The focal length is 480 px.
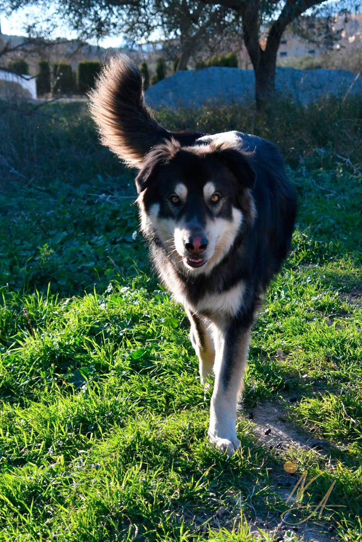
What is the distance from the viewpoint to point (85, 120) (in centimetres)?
1026

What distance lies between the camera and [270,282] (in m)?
4.04

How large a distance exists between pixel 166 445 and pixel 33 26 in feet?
32.7

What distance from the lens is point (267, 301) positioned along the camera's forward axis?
4.51 meters

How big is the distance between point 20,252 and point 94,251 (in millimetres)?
871

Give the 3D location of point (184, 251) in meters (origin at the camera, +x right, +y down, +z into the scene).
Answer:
(0.02, -0.11, 2.80)

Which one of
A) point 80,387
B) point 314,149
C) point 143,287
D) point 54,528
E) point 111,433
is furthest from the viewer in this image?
point 314,149

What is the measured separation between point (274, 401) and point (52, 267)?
9.62 ft

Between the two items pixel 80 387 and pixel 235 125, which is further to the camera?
pixel 235 125

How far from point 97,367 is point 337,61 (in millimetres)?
15914

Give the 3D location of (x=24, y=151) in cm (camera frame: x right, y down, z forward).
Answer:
(-300, -231, 931)

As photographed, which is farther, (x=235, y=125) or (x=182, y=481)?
(x=235, y=125)

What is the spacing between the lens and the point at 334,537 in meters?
2.28

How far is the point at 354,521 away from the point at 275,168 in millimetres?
2584

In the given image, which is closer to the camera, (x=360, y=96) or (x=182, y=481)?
(x=182, y=481)

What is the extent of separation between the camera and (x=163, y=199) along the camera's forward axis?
3.06 meters

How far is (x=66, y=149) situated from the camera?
964cm

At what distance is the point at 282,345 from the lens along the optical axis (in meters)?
3.85

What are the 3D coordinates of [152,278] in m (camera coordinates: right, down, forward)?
(-0.29, 0.08, 5.00)

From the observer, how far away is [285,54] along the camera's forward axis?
2864cm

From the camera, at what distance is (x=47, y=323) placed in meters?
4.27

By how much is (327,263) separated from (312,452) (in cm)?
280

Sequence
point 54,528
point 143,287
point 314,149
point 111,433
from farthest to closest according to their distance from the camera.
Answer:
point 314,149 > point 143,287 > point 111,433 > point 54,528
